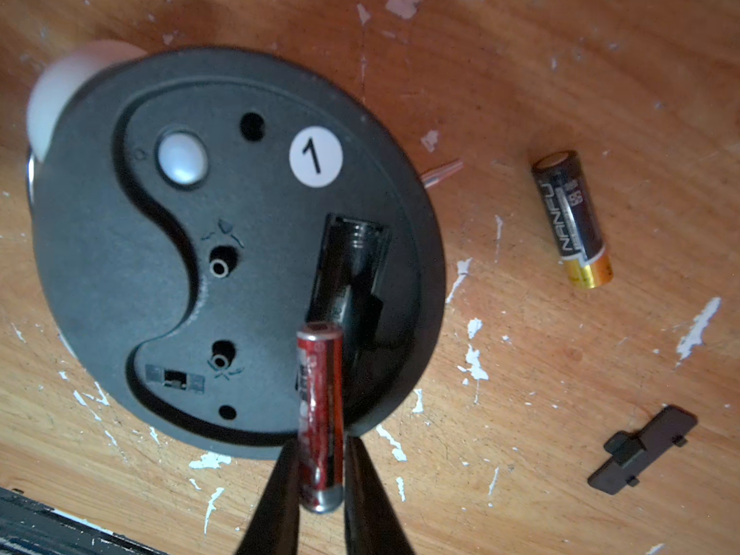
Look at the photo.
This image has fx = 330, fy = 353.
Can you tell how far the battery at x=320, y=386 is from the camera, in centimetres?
Approx. 8.2 centimetres
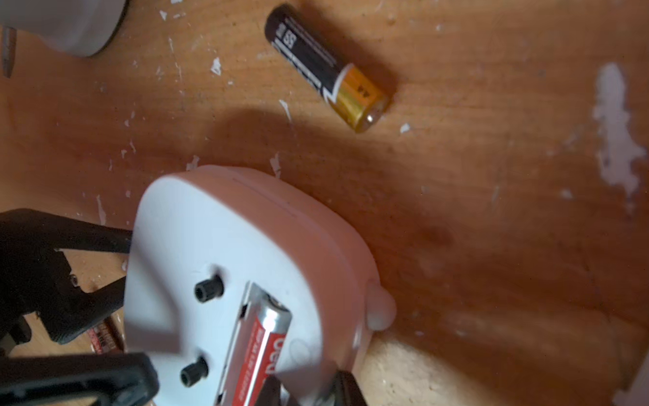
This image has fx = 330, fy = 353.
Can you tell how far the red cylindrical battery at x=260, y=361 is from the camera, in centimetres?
Approx. 9.5 centimetres
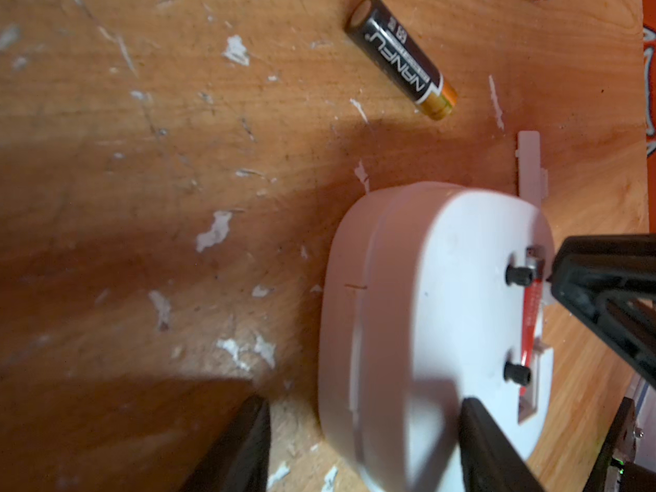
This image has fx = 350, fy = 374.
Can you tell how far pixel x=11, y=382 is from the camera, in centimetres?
Approx. 7.4 centimetres
